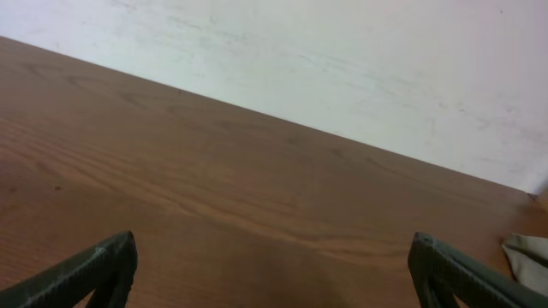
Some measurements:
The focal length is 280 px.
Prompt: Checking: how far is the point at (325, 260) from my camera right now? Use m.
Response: Roughly 0.313 m.

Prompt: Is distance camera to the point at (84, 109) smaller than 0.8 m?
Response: Yes.

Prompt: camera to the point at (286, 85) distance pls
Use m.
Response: Roughly 0.568 m.

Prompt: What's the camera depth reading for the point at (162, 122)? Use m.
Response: Roughly 0.472 m.

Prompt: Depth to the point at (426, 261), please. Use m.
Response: Roughly 0.085 m.

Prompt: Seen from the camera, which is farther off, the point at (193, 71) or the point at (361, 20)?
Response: The point at (193, 71).

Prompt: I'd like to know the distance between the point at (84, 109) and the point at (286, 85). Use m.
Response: Roughly 0.361 m.

